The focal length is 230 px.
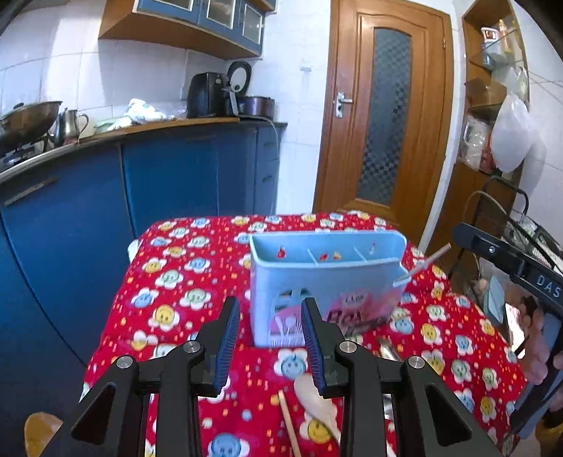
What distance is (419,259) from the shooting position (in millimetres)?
410

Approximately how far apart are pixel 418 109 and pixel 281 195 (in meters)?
1.21

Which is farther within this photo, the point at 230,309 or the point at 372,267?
the point at 372,267

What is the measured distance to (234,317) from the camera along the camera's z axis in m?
0.10

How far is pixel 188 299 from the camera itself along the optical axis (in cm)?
27.1

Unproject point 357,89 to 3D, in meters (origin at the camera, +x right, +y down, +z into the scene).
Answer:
(0.494, -0.907, 1.233)

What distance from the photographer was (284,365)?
0.20 metres

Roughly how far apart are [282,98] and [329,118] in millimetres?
365

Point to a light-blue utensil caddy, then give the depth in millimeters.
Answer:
(326, 287), 201 millimeters

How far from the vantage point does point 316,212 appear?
5.506 ft

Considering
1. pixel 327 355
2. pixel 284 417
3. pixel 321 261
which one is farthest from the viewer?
pixel 321 261

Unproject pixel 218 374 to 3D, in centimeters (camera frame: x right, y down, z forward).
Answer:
(-2.1, 5.0, 6.5)

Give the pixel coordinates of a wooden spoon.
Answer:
(315, 398)

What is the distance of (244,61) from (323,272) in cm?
163.9

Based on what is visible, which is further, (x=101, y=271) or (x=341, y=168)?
(x=341, y=168)

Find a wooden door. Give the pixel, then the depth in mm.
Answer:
[385,138], 1317 mm

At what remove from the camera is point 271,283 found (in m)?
0.19

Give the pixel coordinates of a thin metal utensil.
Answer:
(422, 265)

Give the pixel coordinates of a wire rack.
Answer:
(530, 235)

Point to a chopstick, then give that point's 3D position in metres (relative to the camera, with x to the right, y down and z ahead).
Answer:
(291, 428), at (0.010, 0.168, 0.139)

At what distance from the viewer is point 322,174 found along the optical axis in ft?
5.12

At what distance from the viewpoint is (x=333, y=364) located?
0.224 feet

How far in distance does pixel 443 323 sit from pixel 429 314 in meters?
0.03
